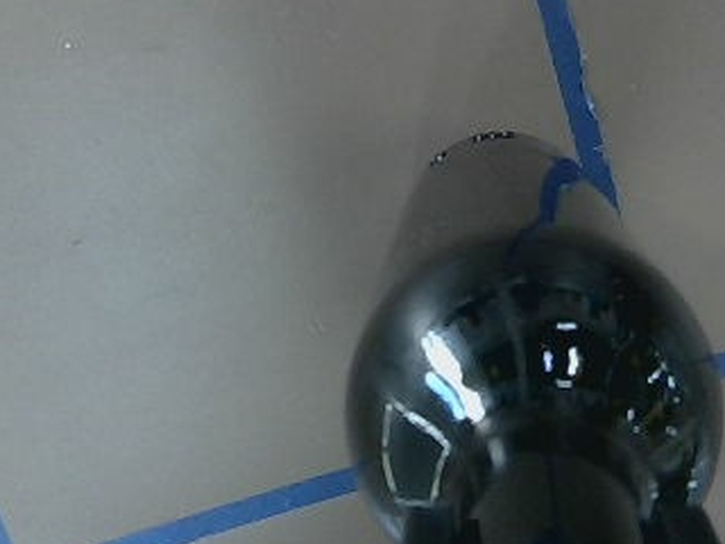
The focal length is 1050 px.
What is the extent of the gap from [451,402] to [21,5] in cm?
22.3

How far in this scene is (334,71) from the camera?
0.34 metres

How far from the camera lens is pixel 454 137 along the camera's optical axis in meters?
0.35

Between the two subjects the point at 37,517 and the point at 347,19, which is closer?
the point at 347,19

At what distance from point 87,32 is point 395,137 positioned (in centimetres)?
10.4

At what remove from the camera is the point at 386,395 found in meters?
0.20

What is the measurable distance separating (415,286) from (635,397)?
0.163 feet

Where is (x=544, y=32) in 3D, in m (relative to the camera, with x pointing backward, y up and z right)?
(-0.337, 0.079, 0.060)

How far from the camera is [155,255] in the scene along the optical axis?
365 mm

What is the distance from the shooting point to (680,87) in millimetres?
341

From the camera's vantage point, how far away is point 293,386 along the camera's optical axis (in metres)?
0.38

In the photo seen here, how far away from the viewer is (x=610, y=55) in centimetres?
33.9

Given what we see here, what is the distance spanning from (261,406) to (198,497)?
42 millimetres

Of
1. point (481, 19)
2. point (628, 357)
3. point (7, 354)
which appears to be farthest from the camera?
point (7, 354)

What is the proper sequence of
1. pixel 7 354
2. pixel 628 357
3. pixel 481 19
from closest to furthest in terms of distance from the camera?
pixel 628 357 → pixel 481 19 → pixel 7 354

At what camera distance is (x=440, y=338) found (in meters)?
0.20

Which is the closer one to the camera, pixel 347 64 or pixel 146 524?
pixel 347 64

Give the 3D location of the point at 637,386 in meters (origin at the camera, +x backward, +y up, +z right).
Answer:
(-0.186, -0.021, 0.049)

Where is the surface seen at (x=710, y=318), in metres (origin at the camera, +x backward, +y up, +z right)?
(-0.366, -0.017, 0.124)

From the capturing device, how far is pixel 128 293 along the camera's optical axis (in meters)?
0.37

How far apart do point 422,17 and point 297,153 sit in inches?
2.42

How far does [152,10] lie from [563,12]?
5.22 inches
